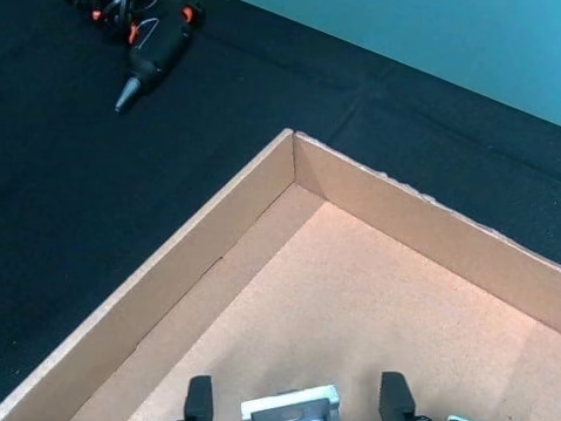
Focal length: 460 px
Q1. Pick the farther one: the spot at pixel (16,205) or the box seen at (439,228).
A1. The spot at pixel (16,205) is further.

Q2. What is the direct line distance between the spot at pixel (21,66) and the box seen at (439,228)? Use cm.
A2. Just about 33.1 cm.

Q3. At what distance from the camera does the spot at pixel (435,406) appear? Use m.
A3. It's about 0.201 m away.

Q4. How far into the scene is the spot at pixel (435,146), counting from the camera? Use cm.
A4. About 29.3 cm.

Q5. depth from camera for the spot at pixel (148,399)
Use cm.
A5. Looks like 20.5 cm.

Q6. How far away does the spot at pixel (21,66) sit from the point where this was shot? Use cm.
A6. I'd estimate 35.5 cm.

